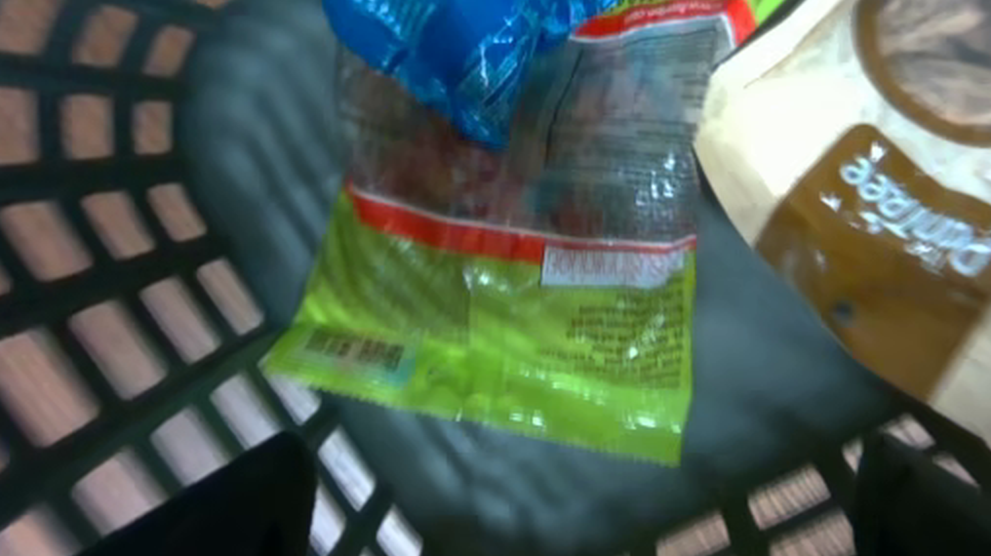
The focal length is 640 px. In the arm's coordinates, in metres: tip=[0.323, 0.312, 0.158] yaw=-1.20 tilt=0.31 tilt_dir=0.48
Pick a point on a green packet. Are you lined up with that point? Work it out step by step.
Green packet: at (496, 311)
Spot straight below the gripper: (581, 309)
Gap right in the image ≈ -0.026 m
Gap up in the image ≈ -0.002 m
Image right, in the arm's axes = (cos(yaw), sin(yaw)) = (cos(-1.20), sin(-1.20)) = (0.362, -0.932)
Image up, in the arm's axes = (-sin(yaw), cos(yaw)) = (0.932, 0.362)
Move = gap right × image right + gap up × image up = -0.026 × (0.362, -0.932) + (-0.002) × (0.932, 0.362) = (-0.011, 0.024) m
Target = tip + move = (0.323, 0.312) + (-0.011, 0.024) = (0.312, 0.336) m
Length of the move = √((-0.011)² + 0.024²) = 0.026 m
Lined up (within 0.02 m)? 0.026 ≥ 0.02, so no
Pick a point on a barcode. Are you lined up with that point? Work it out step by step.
Barcode: at (361, 350)
Spot straight below the gripper: (581, 309)
Gap right in the image ≈ -0.076 m
Gap up in the image ≈ -0.022 m
Image right, in the arm's axes = (cos(yaw), sin(yaw)) = (cos(-1.20), sin(-1.20)) = (0.362, -0.932)
Image up, in the arm's axes = (-sin(yaw), cos(yaw)) = (0.932, 0.362)
Move = gap right × image right + gap up × image up = -0.076 × (0.362, -0.932) + (-0.022) × (0.932, 0.362) = (-0.048, 0.063) m
Target = tip + move = (0.323, 0.312) + (-0.048, 0.063) = (0.275, 0.375) m
Length of the move = √((-0.048)² + 0.063²) = 0.079 m
Lined up (within 0.02 m)? 0.079 ≥ 0.02, so no
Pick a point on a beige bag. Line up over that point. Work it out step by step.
Beige bag: at (937, 145)
Spot straight below the gripper: (581, 309)
Gap right in the image ≈ 0.102 m
Gap up in the image ≈ 0.050 m
Image right, in the arm's axes = (cos(yaw), sin(yaw)) = (cos(-1.20), sin(-1.20)) = (0.362, -0.932)
Image up, in the arm's axes = (-sin(yaw), cos(yaw)) = (0.932, 0.362)
Move = gap right × image right + gap up × image up = 0.102 × (0.362, -0.932) + 0.050 × (0.932, 0.362) = (0.084, -0.077) m
Target = tip + move = (0.323, 0.312) + (0.084, -0.077) = (0.407, 0.235) m
Length of the move = √(0.084² + (-0.077)²) = 0.114 m
Lined up before moving (within 0.02 m)? 0.114 ≥ 0.02, so no
